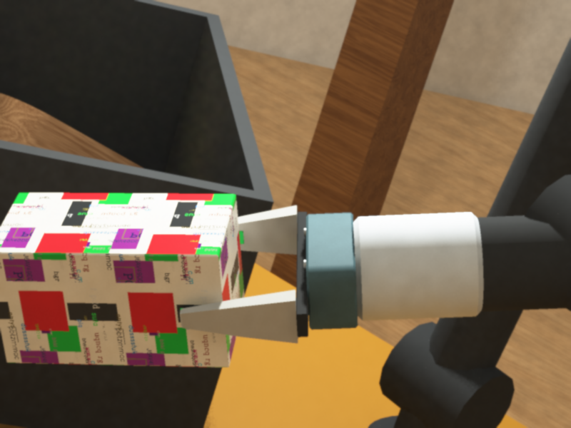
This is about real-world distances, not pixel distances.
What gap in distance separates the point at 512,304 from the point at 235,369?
461 mm

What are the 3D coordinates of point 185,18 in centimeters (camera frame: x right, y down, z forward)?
(-9.4, -18.4, 133.0)

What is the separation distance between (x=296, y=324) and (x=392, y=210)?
2859 mm

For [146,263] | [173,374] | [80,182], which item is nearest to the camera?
[146,263]

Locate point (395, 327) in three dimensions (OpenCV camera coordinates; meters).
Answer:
(0.238, 0.244, 3.044)

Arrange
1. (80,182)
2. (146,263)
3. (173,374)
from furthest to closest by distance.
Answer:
(173,374)
(80,182)
(146,263)

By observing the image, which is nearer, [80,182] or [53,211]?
[53,211]

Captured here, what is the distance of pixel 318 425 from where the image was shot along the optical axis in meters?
1.167

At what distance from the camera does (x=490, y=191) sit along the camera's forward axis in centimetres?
393.1

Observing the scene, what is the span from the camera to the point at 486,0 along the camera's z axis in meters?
4.472

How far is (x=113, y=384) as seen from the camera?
104.5cm

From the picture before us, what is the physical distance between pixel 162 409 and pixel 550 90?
1.214 feet

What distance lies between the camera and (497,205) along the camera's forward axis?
1034 mm

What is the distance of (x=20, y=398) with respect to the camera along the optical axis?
103.9cm

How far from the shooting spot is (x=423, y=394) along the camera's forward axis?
3.487 feet

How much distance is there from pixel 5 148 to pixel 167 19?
1.347 feet

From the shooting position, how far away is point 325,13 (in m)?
4.420

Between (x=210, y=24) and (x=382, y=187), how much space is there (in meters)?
1.628

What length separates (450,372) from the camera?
41.63 inches

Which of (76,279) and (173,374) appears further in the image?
(173,374)

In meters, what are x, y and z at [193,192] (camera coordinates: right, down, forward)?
(-0.064, -0.015, 0.982)

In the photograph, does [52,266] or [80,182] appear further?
[80,182]

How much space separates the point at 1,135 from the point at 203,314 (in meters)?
0.391
